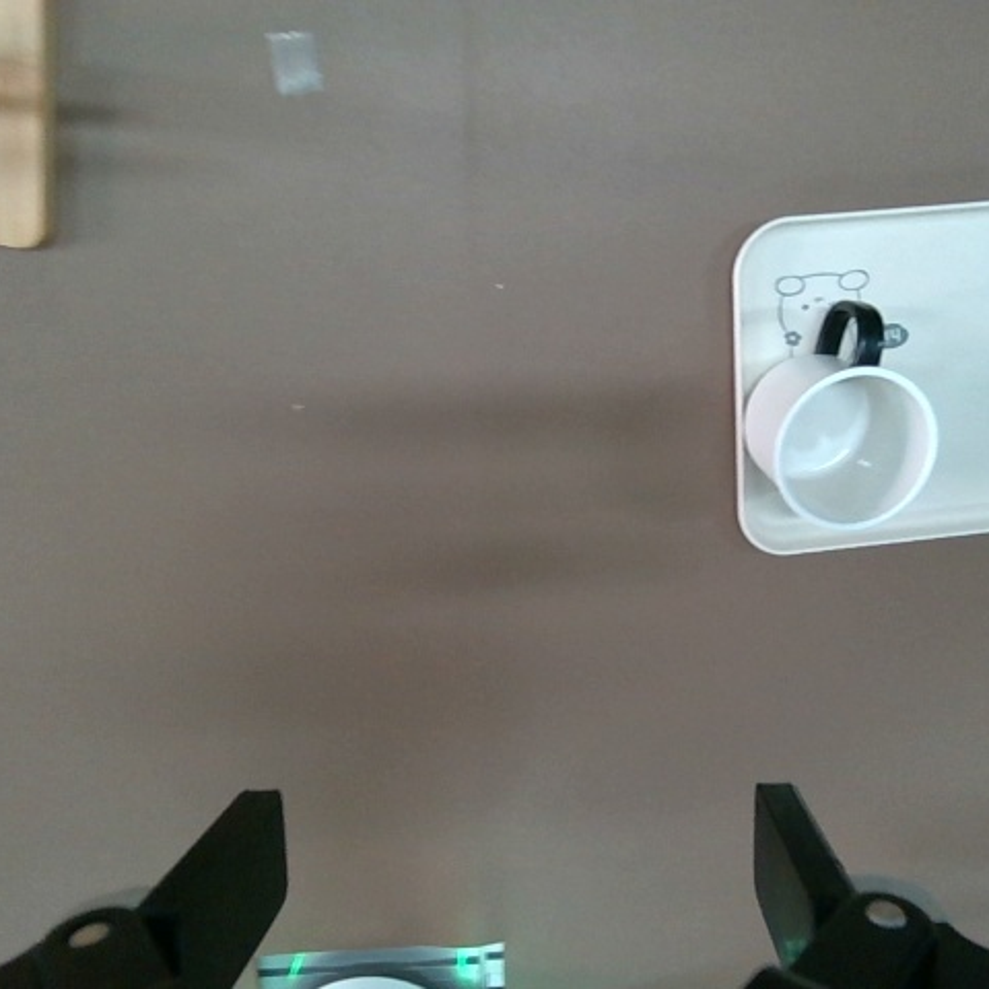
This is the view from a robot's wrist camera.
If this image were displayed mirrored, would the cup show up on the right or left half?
Left
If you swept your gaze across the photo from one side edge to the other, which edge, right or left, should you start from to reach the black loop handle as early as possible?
Right
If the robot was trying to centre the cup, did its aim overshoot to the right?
No
